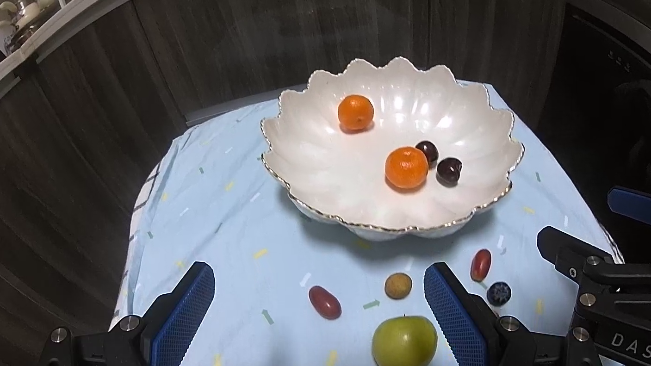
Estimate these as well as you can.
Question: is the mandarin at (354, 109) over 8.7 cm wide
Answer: No.

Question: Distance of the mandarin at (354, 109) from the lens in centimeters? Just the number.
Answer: 35

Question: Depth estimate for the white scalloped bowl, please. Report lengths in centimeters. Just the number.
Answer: 34

